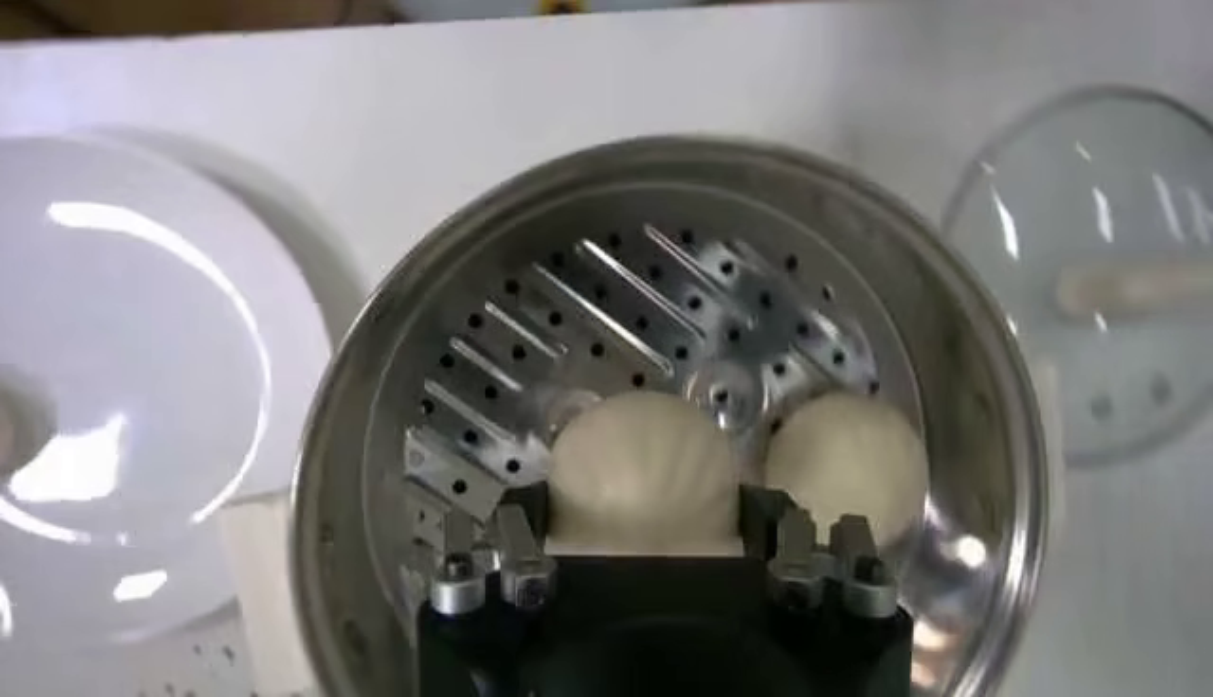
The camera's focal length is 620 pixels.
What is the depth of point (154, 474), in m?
0.415
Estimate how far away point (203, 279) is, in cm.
40.2
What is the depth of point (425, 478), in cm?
29.5
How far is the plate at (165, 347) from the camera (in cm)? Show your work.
True size ≈ 30.8 cm
Edge pixels: (164, 161), (164, 629)
Size in the image = 629 − 161 = 468 px
Distance = focal length × true size / size in the image = 620 × 30.8 / 468 = 40.8 cm
